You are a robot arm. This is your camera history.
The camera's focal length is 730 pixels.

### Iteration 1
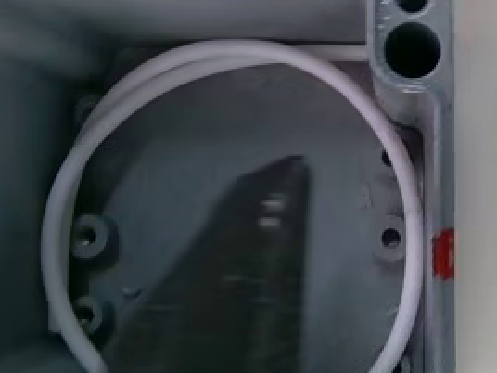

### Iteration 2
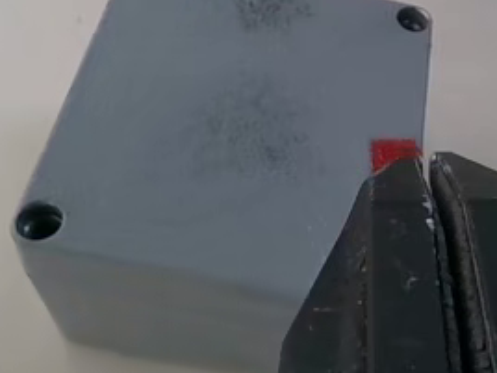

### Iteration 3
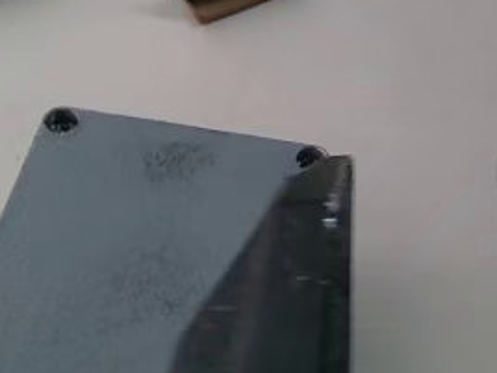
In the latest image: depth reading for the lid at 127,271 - 16 cm
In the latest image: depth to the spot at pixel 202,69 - 26 cm
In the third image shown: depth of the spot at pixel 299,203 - 8 cm
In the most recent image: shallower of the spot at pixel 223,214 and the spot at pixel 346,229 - The spot at pixel 346,229
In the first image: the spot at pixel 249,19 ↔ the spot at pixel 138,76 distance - 2 cm
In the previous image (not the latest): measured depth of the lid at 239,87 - 14 cm
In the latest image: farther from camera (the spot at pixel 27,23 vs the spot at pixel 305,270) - The spot at pixel 27,23
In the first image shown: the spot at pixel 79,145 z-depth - 12 cm
